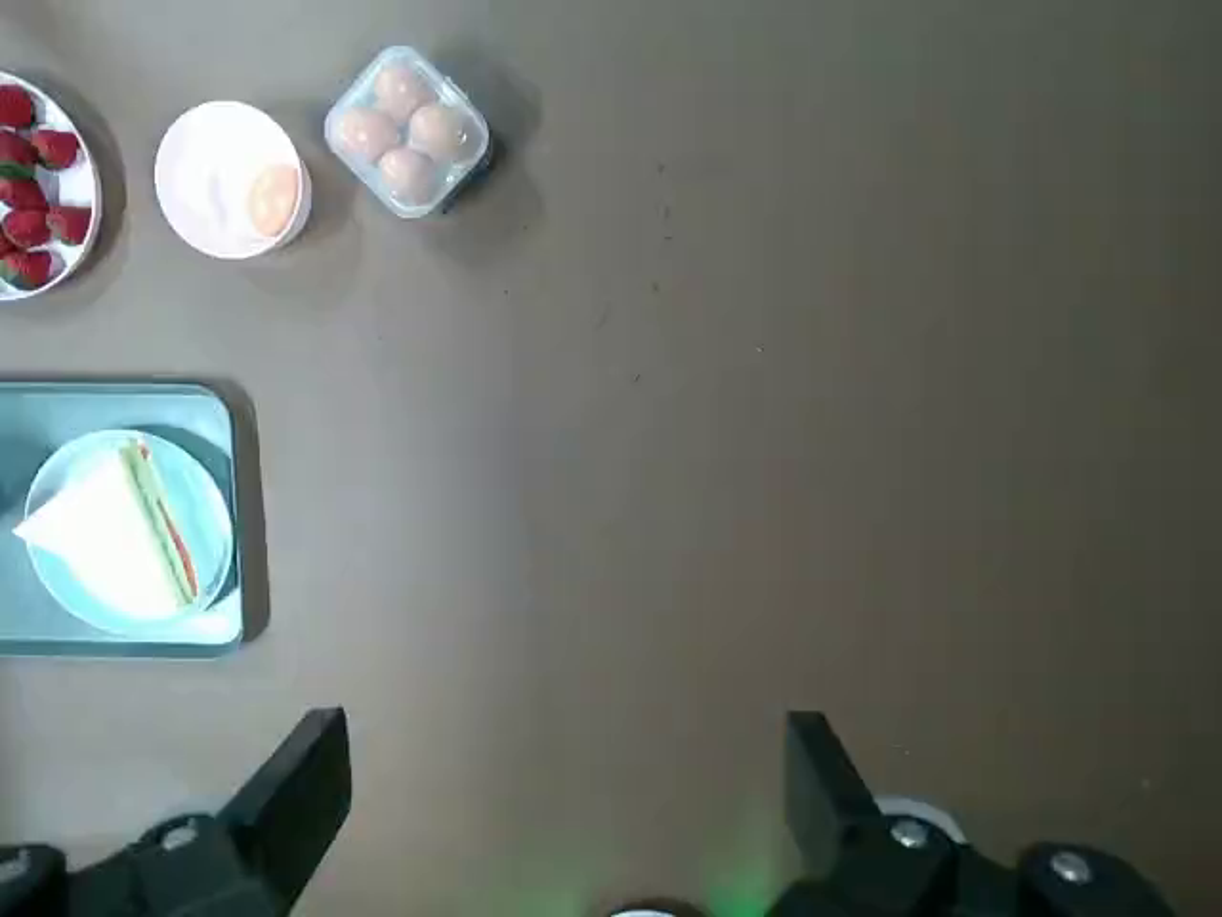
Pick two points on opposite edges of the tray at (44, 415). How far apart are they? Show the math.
Actual span ≈ 25.3 cm
Opposite edges: (122, 383), (122, 656)
Span in the image = 656 - 383 = 273 px
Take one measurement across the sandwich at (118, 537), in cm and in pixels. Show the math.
Actual span ≈ 13.4 cm
Opposite edges: (74, 482), (176, 611)
Span in the image = √((176 - 74)² + (611 - 482)²) = 164 px
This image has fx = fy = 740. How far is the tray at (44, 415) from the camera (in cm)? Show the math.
Depth = focal length × actual span / span in the image = 740 × 25.3 / 273 = 68.6 cm
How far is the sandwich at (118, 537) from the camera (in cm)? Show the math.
Depth = focal length × actual span / span in the image = 740 × 13.4 / 164 = 60.5 cm
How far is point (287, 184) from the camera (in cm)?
58.7
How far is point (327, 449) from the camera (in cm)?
65.2
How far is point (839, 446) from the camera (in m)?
0.633
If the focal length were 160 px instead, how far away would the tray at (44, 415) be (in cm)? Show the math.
Depth = focal length × actual span / span in the image = 160 × 25.3 / 273 = 14.8 cm
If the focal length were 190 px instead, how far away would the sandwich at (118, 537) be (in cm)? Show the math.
Depth = focal length × actual span / span in the image = 190 × 13.4 / 164 = 15.5 cm
